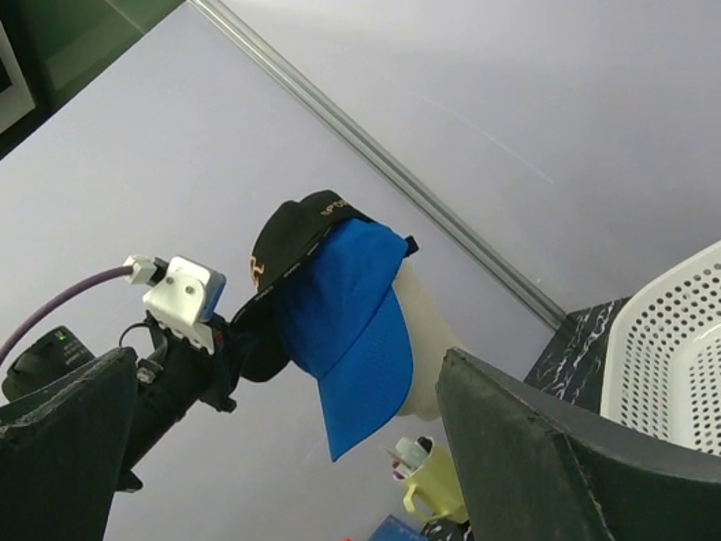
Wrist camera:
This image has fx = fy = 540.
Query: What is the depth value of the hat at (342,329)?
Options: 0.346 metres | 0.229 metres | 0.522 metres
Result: 0.522 metres
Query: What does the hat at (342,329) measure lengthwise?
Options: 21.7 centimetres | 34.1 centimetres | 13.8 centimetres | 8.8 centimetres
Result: 21.7 centimetres
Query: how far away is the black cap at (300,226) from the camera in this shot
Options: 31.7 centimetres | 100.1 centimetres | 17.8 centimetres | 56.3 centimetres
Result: 56.3 centimetres
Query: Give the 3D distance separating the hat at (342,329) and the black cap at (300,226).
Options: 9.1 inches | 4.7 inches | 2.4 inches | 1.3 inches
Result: 4.7 inches
